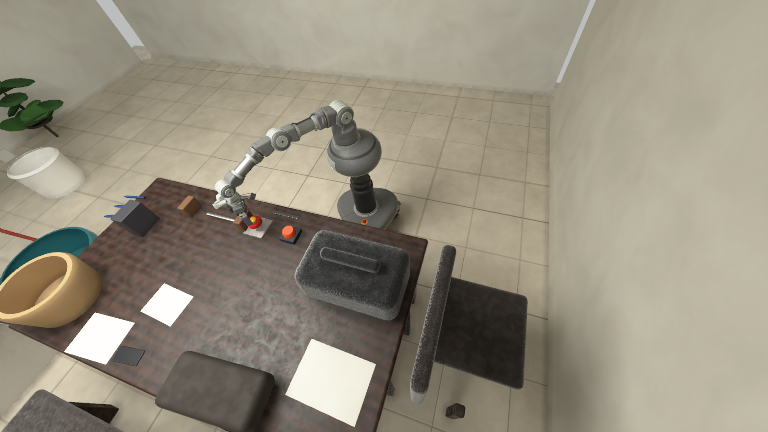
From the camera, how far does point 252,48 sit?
4041 millimetres

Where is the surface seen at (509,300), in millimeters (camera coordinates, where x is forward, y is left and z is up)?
(1534, -662, -445)

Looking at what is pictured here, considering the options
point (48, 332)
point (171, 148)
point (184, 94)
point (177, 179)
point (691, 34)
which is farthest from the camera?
point (184, 94)

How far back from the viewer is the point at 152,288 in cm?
146.5

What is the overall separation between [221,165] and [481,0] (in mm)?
3085

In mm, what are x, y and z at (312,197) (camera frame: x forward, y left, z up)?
(2713, 667, 172)

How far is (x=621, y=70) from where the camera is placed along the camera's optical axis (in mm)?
1649

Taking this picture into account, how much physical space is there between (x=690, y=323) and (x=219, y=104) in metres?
4.556

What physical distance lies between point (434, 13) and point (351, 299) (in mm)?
3128

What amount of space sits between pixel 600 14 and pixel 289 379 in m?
3.158

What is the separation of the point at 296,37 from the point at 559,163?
341.3 centimetres

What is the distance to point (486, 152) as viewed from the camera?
9.419 feet

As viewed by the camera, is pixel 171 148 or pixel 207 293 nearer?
pixel 207 293

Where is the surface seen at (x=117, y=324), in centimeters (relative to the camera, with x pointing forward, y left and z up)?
(136.6, 125.1, -50.9)

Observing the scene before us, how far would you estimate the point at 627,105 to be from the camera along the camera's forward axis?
149.4cm

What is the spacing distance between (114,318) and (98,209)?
85.59 inches

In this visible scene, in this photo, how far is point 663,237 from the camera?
1031 mm

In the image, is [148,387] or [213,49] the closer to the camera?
[148,387]

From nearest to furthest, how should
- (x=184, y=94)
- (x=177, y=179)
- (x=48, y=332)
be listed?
(x=48, y=332)
(x=177, y=179)
(x=184, y=94)

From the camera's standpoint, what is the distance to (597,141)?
1763 mm

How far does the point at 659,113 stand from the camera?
121.1cm

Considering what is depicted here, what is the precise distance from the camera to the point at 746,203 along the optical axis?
0.758m

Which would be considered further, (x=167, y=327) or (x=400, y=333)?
(x=167, y=327)
